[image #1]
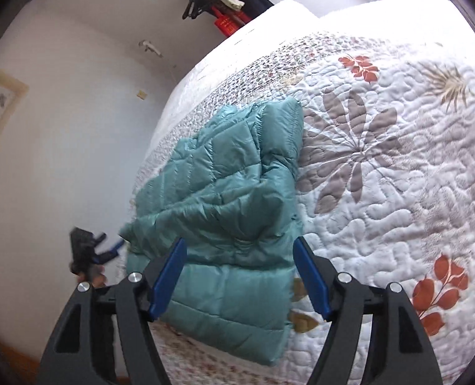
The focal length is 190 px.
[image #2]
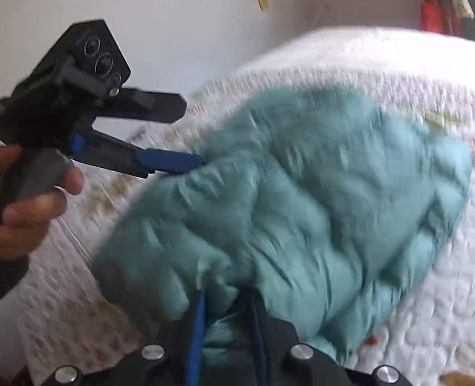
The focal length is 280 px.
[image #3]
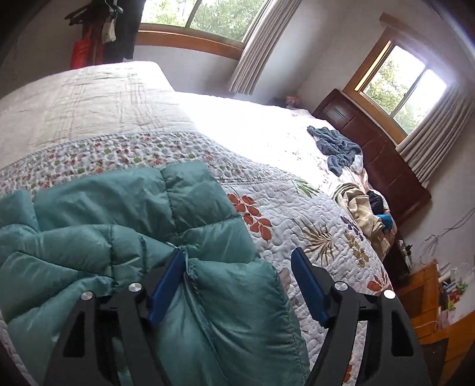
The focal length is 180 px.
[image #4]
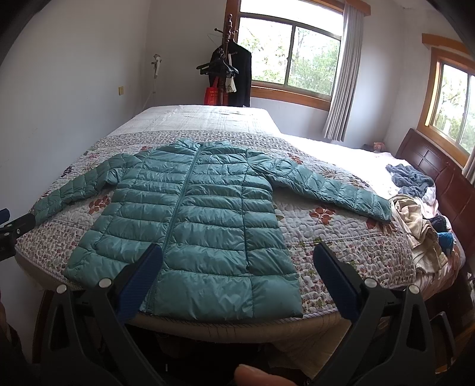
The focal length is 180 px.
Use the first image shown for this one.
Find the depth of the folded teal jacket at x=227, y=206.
20.8 cm

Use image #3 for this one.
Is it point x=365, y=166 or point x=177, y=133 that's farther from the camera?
Point x=365, y=166

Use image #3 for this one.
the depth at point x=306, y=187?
42.3 cm

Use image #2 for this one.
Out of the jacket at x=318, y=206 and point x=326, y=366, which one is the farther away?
The jacket at x=318, y=206

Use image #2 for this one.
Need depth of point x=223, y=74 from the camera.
138.3 cm

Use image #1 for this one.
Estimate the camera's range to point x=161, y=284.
7.8 cm

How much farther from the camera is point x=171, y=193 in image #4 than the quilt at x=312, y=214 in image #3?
7.1 cm

